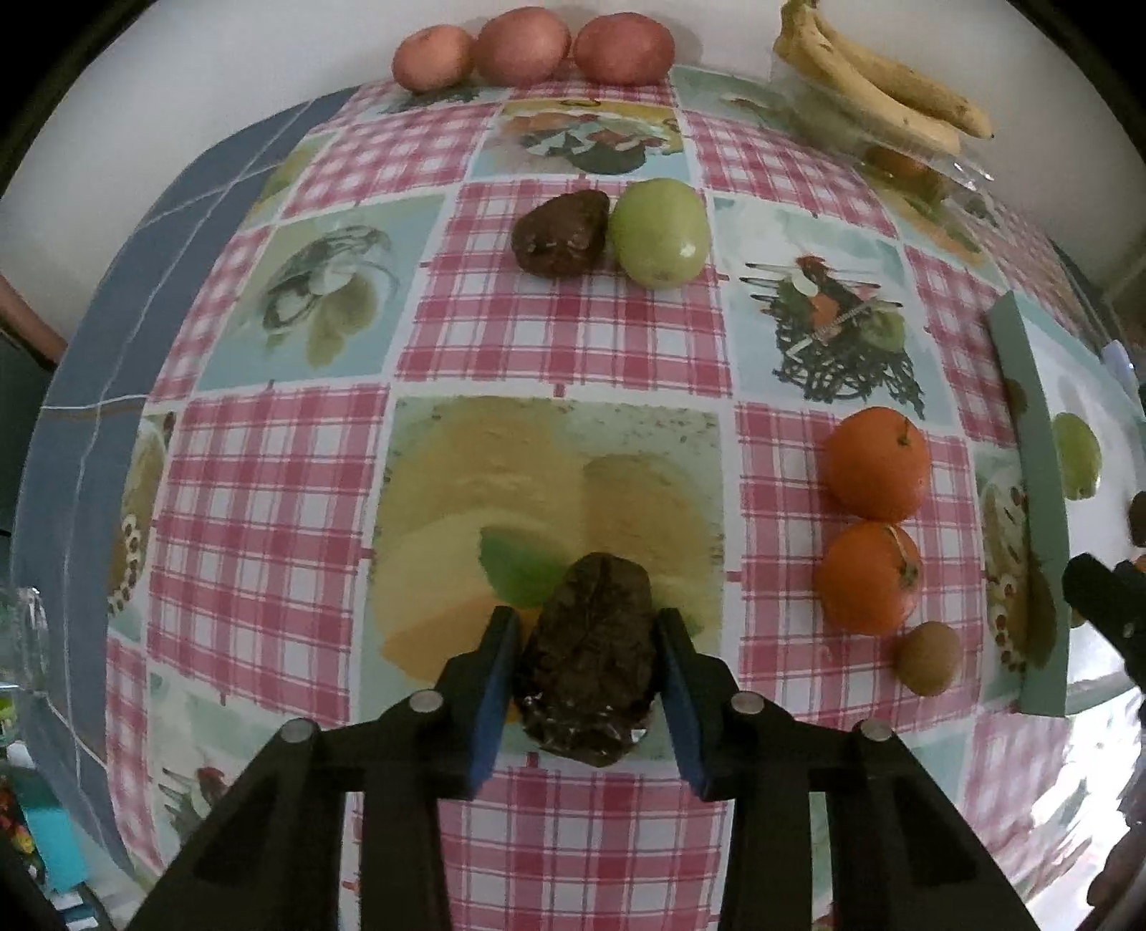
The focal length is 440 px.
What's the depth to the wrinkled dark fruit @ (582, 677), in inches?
Close to 3.7in.

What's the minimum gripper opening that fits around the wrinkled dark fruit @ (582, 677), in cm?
The wrinkled dark fruit @ (582, 677): about 3.1cm.

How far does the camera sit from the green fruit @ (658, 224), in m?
Somewhere near 0.132m.

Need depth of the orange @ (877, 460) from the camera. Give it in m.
About 0.113m from the camera.

